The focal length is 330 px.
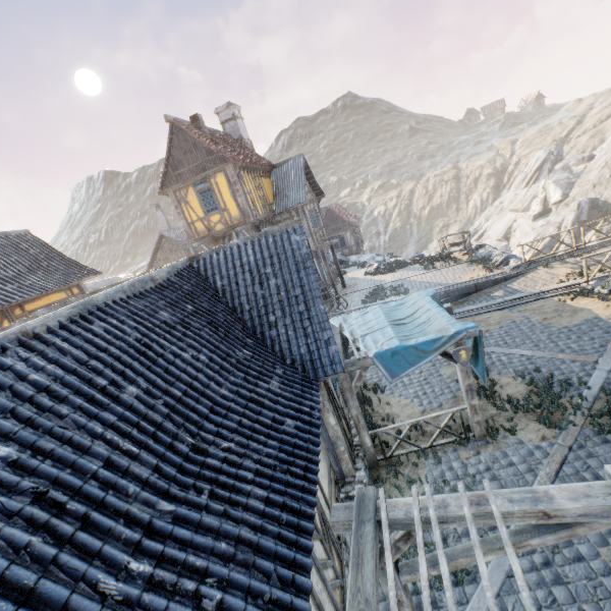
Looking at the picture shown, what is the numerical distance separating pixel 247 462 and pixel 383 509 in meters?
1.71

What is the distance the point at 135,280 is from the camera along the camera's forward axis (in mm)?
6080

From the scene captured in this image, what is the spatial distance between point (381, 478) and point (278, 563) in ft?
17.7

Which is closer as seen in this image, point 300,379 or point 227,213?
point 300,379

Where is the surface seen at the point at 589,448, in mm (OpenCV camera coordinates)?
(6084, 3061, 6908)

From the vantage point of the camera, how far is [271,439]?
4.60 metres

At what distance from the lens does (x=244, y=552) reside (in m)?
3.02

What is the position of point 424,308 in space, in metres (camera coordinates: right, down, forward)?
(3.28, 0.06, 8.92)

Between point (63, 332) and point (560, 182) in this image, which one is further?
point (560, 182)

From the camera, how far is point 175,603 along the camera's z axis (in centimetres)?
248

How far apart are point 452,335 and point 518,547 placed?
4093mm

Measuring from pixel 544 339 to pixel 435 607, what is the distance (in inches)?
353

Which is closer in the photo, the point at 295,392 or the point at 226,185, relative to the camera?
the point at 295,392

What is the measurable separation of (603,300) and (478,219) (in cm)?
4804

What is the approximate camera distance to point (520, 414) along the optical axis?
836cm

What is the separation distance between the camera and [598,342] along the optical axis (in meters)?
9.85

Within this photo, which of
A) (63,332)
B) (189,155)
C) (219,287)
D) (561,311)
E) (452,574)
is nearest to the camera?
(63,332)

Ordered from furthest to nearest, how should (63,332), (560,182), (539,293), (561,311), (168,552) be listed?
(560,182)
(539,293)
(561,311)
(63,332)
(168,552)

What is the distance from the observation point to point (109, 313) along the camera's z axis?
4971mm

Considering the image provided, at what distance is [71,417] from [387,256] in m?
28.6

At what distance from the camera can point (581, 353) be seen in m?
9.65

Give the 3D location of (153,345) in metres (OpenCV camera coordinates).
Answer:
(-2.27, 0.60, 4.92)

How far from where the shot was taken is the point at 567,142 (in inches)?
2080
